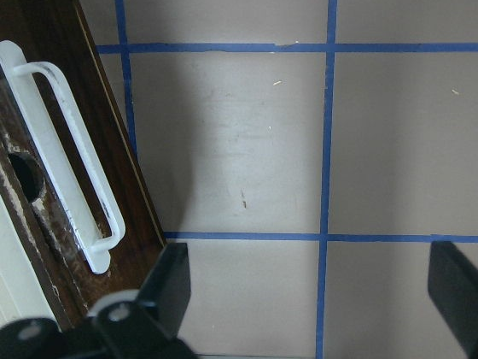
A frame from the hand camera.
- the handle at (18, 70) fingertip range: 27.5 cm
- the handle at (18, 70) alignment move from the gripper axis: 21.5 cm left and 6.9 cm up
